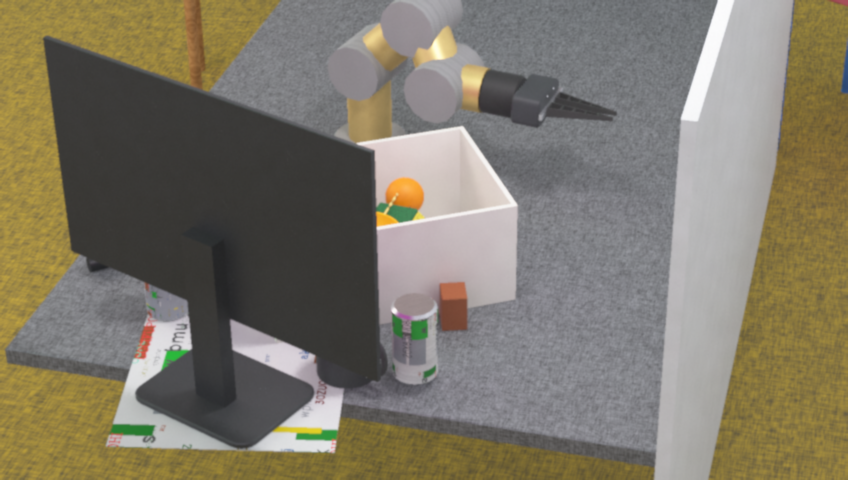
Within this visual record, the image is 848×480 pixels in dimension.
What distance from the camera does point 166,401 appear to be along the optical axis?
260.2 cm

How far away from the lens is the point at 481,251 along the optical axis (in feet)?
9.066

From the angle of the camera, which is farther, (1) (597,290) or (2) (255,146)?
(1) (597,290)

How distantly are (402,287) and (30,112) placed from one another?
2190 mm

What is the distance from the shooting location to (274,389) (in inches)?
103.29

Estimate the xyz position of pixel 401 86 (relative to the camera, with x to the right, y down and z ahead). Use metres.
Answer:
(-0.042, -0.289, 3.439)

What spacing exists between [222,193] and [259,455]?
1171 millimetres

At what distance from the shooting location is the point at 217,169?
240.7 cm

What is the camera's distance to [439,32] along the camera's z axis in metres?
2.993

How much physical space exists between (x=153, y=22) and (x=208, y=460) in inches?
77.37

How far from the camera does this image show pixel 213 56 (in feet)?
16.190

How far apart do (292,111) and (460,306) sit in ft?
2.511

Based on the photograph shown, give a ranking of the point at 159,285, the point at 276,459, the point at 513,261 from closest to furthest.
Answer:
the point at 159,285, the point at 513,261, the point at 276,459

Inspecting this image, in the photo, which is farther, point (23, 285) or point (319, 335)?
point (23, 285)

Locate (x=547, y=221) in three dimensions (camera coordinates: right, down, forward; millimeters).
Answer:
(205, -31, 3025)

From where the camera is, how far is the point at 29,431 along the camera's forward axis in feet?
11.684

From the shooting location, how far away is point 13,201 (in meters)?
4.300
